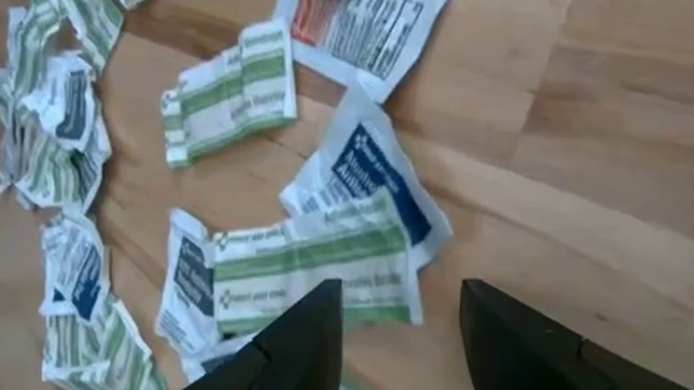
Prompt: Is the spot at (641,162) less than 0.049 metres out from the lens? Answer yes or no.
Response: no

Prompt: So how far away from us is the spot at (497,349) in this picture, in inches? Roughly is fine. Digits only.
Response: 3

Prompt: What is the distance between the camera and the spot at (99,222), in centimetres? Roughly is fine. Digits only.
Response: 24

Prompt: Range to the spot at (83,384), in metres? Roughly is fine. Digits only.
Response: 0.23

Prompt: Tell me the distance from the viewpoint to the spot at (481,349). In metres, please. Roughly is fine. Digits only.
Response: 0.09

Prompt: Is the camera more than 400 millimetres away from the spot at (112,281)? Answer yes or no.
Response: no

